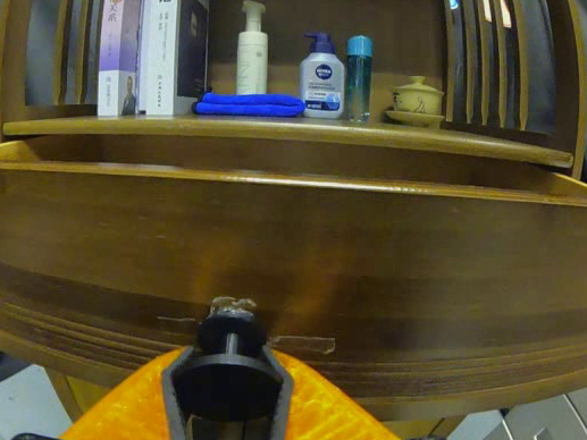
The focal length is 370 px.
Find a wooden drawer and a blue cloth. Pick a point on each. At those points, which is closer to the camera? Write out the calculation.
Wooden drawer: at (449, 275), depth ≈ 13.4 cm
Blue cloth: at (216, 104), depth ≈ 43.6 cm
Comparison: 13.4 < 43.6
Closer: wooden drawer
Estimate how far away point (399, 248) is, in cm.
13.3
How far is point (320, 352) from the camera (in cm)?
15.3
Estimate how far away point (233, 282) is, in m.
0.147
